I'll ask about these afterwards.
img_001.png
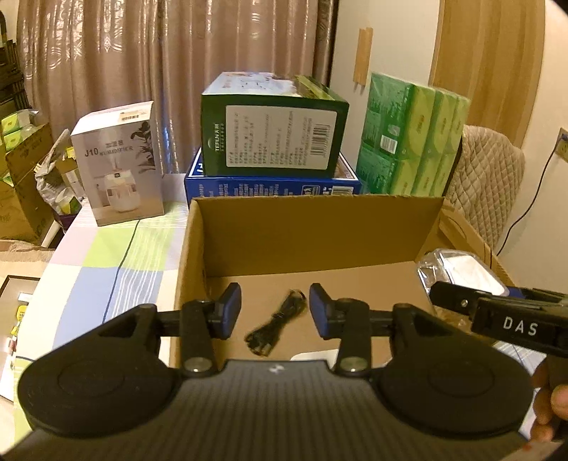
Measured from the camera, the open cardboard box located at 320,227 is 30.9 cm away.
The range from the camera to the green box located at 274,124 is 33.6 cm.
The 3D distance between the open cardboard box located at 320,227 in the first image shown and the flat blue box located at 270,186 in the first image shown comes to 12.1 cm.
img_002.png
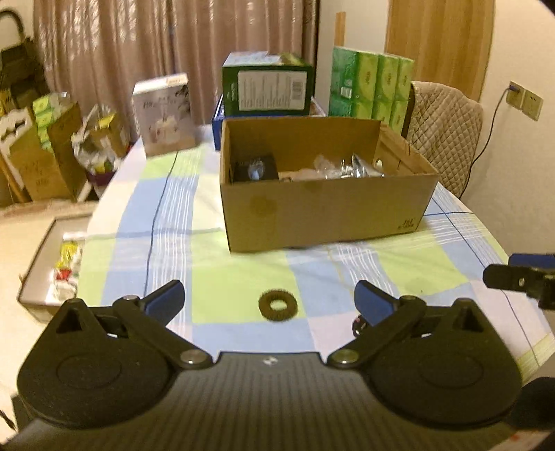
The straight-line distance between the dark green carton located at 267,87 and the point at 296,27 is 100.1 cm.
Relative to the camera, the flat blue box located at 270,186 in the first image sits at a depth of 39.4 cm.
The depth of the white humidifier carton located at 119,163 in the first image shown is 34.9 cm.
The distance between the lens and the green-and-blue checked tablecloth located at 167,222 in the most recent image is 43.0 cm.
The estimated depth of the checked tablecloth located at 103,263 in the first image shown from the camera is 33.8 cm.
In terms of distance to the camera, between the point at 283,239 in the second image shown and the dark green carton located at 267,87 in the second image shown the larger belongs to the dark green carton located at 267,87 in the second image shown.
